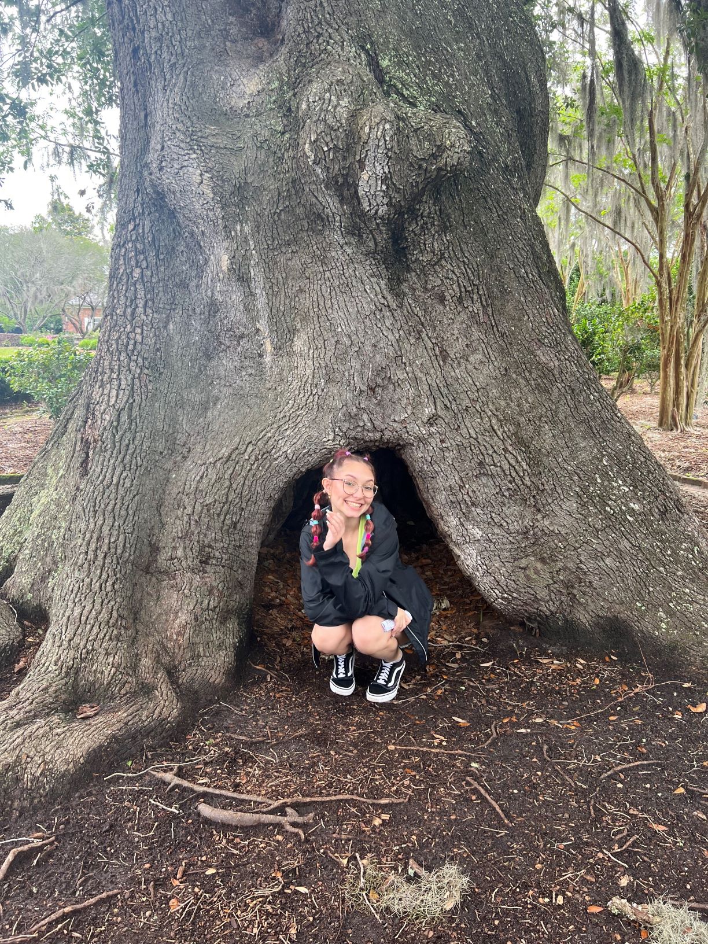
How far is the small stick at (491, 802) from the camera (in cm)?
247.3
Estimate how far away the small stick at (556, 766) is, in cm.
261.3
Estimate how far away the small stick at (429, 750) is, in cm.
276.4
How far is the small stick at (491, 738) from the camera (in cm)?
284.8
